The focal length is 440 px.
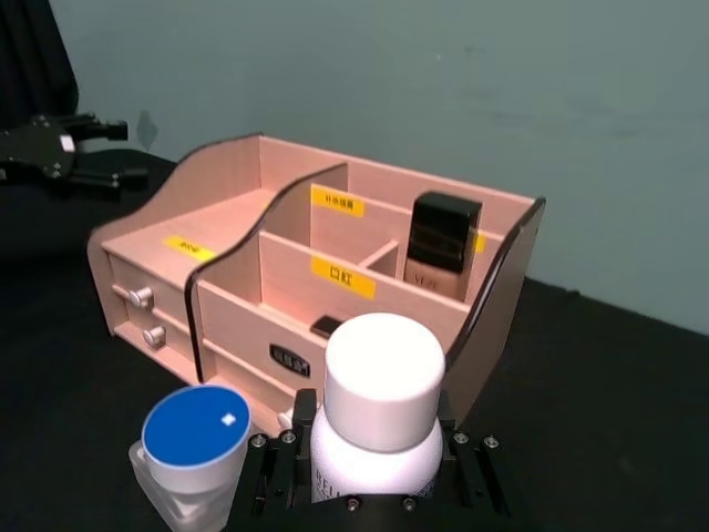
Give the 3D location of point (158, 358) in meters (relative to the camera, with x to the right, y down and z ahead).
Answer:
(-0.149, 0.071, 0.335)

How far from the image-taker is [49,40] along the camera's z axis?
2.740 ft

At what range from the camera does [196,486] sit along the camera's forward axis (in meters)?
0.205

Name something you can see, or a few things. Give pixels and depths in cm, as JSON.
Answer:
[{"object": "cleanser", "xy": [383, 377], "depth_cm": 11.6}]

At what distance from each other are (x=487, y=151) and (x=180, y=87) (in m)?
0.527

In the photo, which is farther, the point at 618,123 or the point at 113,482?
the point at 618,123

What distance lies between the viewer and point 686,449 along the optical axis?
29.2cm

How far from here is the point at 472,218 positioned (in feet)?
0.844

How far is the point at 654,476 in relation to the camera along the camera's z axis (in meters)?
0.273

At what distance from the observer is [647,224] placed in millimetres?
415

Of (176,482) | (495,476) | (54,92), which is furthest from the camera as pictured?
(54,92)

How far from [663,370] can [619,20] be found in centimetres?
29.9

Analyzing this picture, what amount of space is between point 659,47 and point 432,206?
277 mm

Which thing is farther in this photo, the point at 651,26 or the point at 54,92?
the point at 54,92

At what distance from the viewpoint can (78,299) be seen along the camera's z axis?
403 millimetres

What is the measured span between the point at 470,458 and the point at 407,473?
2.4cm

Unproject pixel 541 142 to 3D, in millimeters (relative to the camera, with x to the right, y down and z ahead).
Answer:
(193, -126, 441)

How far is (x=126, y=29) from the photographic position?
739 mm
